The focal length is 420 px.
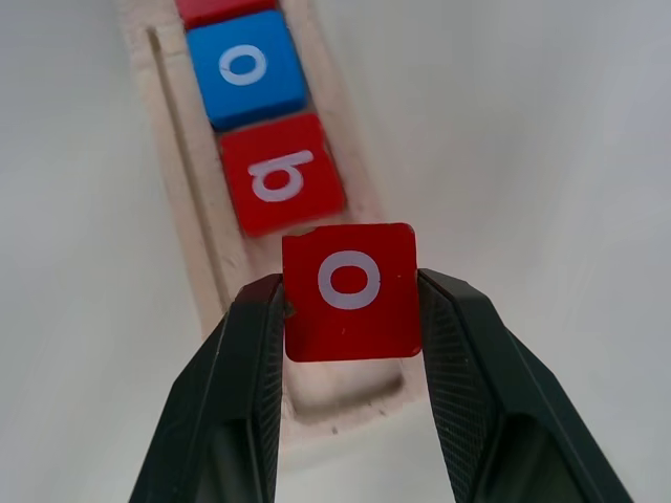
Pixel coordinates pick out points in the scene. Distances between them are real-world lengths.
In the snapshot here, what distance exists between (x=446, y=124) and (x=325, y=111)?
0.04m

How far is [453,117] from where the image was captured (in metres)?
0.14

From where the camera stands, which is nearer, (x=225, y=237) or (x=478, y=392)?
(x=478, y=392)

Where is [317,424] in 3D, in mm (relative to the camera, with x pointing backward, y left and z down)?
(-113, 3, 48)

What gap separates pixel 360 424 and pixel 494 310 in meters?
0.06

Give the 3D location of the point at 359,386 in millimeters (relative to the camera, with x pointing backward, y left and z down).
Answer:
(-115, -8, 38)

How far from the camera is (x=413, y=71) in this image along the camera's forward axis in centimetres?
14.0

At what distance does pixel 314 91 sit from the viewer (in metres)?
0.13

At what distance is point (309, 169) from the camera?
118 mm

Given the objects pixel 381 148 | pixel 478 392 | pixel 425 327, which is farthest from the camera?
pixel 381 148

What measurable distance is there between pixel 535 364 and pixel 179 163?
0.10 metres

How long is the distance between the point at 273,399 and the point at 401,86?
10.9 cm

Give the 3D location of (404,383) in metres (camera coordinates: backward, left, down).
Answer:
(-0.115, -0.021, 0.037)

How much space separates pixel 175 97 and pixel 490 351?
113 mm

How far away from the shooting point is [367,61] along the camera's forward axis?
0.14 m

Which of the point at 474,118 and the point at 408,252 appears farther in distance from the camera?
the point at 474,118

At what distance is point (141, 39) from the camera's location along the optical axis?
0.422 ft

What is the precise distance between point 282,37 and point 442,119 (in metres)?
0.06

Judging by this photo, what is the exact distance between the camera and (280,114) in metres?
0.12

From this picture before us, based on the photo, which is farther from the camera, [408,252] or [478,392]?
[408,252]

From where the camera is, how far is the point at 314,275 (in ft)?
0.32

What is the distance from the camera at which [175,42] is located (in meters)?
0.13

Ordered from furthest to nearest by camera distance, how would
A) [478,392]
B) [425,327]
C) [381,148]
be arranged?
[381,148]
[425,327]
[478,392]
